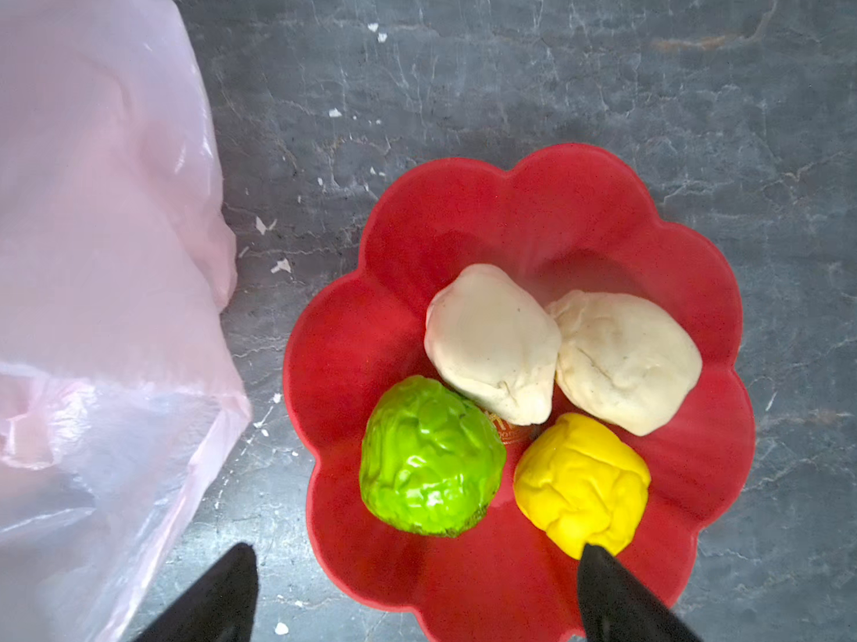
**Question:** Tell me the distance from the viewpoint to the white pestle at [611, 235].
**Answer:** I'd need a view that shows the white pestle, and this one doesn't.

**Question:** Do you see a red flower-shaped dish anywhere?
**Answer:** yes

**Question:** Does this frame include the yellow lumpy fruit?
**Answer:** yes

